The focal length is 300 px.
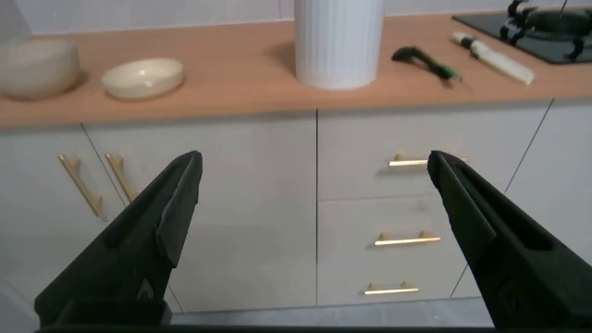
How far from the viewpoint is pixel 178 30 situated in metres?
0.87

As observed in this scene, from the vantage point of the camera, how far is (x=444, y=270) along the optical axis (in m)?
0.77

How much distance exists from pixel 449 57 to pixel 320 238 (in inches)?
17.39

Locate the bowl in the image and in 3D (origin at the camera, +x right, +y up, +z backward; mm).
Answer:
(37, 67), at (-383, 147, -446)

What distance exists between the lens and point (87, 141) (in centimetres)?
49.1

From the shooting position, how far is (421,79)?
0.50 metres

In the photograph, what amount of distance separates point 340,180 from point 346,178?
1.1 centimetres

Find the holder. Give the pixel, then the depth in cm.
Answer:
(339, 42), 42.3 cm

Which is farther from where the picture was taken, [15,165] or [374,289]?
[374,289]

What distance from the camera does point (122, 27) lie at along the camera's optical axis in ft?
2.96

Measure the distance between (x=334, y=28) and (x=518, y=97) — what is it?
305 millimetres

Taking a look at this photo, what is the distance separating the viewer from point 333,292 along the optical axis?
80.5 centimetres

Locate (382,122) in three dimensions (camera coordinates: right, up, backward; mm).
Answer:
(138, 70, -488)

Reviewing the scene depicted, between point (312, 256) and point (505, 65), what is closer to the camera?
point (505, 65)

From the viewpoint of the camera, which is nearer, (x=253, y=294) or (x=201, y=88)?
(x=201, y=88)

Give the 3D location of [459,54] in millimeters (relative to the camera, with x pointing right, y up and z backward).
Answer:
(317, 219, -591)

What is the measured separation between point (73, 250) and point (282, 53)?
646mm

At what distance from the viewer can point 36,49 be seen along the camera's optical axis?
53.2 centimetres

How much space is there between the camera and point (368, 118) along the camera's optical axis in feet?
1.58
